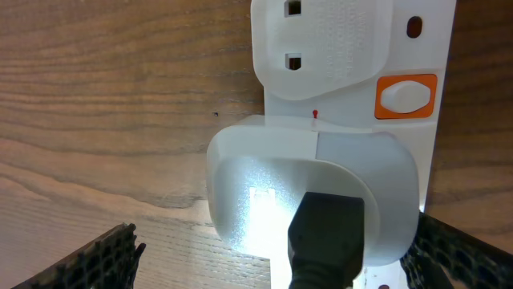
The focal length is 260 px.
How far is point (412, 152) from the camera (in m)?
0.099
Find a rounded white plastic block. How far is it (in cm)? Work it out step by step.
Location: (405, 97)
Opposite edges: (381, 97), (430, 97)
Size in pixels = 430 − 381 = 49 px
Physical size ≈ 1.7 cm
Depth = focal length × physical size / size in pixels = 260 × 1.7 / 49 = 9.0 cm
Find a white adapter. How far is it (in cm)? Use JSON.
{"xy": [349, 54], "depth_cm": 9.0}
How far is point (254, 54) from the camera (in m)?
0.099
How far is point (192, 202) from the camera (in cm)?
16.8
